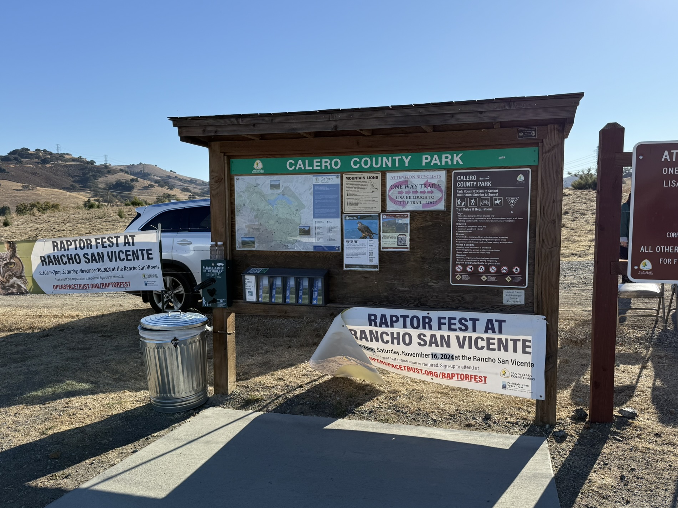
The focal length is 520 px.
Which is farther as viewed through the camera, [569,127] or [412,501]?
[569,127]

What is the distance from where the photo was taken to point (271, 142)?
4.92 metres

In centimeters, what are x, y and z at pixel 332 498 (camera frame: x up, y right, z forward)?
(-156, -4, 329)

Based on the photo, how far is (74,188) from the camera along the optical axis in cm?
7307

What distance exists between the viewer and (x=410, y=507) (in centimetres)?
317

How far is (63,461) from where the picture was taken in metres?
3.88

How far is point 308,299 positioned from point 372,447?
4.74ft

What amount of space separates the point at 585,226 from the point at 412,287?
17.1 meters

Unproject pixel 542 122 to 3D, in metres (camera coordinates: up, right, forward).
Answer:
(1.04, 1.60, 4.10)

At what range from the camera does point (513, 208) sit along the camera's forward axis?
14.0ft

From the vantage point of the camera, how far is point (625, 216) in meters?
7.29

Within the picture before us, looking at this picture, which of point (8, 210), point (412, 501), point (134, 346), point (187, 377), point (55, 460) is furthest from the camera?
point (8, 210)

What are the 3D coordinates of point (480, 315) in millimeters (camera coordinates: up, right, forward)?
(-516, 1188, 4333)

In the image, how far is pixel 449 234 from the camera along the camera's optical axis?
448 centimetres

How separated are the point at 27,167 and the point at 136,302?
81.1m

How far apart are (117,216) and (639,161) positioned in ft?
79.0

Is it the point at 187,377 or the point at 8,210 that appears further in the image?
the point at 8,210

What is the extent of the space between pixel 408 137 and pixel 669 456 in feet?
10.3

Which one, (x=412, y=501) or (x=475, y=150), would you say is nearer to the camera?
(x=412, y=501)

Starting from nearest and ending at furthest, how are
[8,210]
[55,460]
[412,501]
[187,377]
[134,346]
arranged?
[412,501] < [55,460] < [187,377] < [134,346] < [8,210]

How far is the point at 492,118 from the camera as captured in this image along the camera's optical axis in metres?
4.03

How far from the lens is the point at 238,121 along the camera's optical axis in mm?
4660

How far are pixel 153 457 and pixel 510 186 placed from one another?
3.50 m
